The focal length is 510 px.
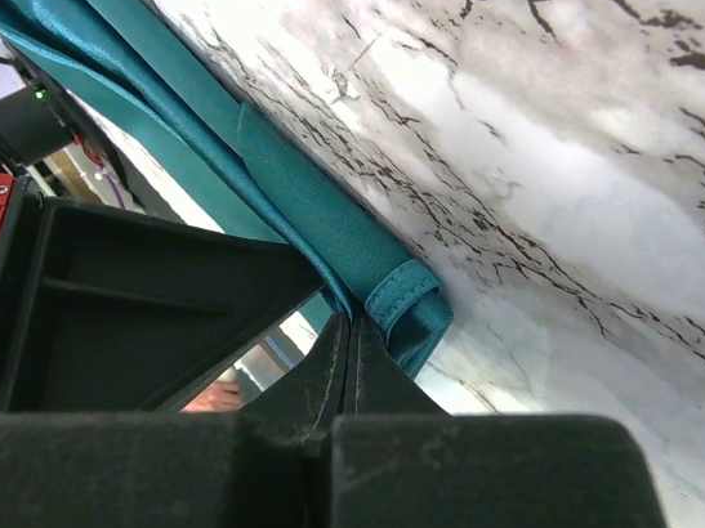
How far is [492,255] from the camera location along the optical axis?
10.3 centimetres

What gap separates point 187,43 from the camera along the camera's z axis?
16.0 cm

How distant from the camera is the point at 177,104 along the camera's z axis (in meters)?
0.16

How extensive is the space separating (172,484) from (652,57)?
62 mm

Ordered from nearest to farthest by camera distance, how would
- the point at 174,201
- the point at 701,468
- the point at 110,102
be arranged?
the point at 701,468 → the point at 110,102 → the point at 174,201

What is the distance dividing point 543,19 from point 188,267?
0.393 feet

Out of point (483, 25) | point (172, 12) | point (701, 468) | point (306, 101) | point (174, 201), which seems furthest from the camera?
point (174, 201)

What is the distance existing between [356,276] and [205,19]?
8.1cm

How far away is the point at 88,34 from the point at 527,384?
0.586 feet

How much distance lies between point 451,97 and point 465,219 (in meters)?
0.03

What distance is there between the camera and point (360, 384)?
0.09 metres

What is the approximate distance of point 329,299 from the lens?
170 mm

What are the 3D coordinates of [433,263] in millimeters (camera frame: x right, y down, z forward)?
(20, 0, 125)

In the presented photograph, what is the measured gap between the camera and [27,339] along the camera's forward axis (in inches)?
4.76

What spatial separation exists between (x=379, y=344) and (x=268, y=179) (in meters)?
0.06

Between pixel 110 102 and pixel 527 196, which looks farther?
pixel 110 102

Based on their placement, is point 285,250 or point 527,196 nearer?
point 527,196

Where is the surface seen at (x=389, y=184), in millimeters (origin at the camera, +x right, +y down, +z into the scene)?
(9, -19, 118)

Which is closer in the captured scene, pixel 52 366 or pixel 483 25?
pixel 483 25

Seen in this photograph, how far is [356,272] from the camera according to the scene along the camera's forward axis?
137 millimetres

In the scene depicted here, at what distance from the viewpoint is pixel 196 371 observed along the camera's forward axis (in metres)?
0.14

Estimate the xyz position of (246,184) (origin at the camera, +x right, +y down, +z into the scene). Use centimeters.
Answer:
(-3.3, -2.4, 15.8)

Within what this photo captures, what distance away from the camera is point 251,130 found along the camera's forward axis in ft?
0.48
